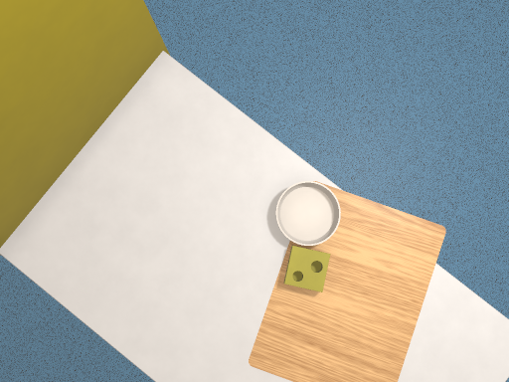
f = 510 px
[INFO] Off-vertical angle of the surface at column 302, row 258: 90°
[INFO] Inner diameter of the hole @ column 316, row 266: 26 millimetres
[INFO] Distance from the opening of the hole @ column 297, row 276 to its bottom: 22 millimetres
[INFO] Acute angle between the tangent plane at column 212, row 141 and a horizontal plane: 0°
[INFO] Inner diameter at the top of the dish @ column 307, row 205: 132 millimetres
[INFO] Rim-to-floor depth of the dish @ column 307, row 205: 25 millimetres
